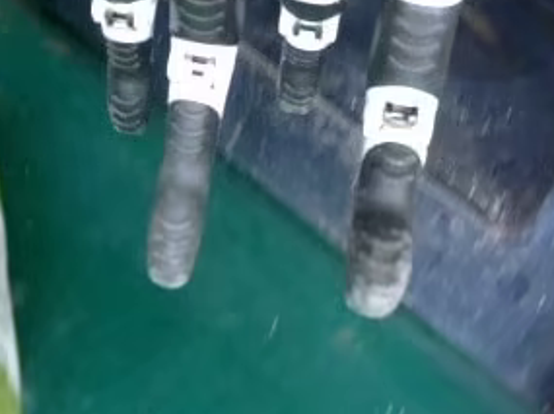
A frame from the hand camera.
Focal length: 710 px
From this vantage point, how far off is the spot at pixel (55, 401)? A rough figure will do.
around 17 centimetres
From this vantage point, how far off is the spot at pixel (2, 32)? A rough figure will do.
around 26 centimetres
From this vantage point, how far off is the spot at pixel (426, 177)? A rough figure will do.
around 20 centimetres
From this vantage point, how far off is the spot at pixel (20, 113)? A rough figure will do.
around 23 centimetres
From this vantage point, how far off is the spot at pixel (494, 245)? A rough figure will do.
around 20 centimetres
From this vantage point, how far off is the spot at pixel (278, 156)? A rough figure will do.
around 23 centimetres
